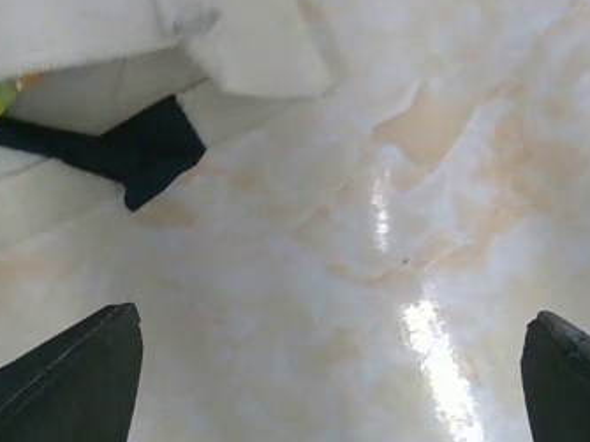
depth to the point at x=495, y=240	311 mm
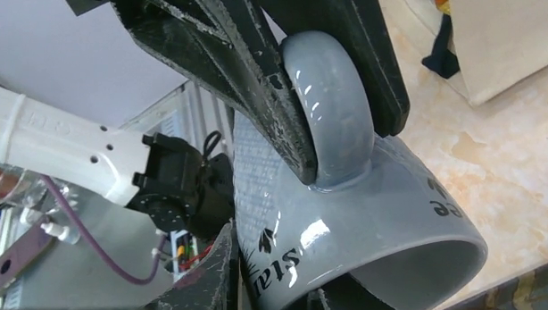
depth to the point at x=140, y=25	121 mm
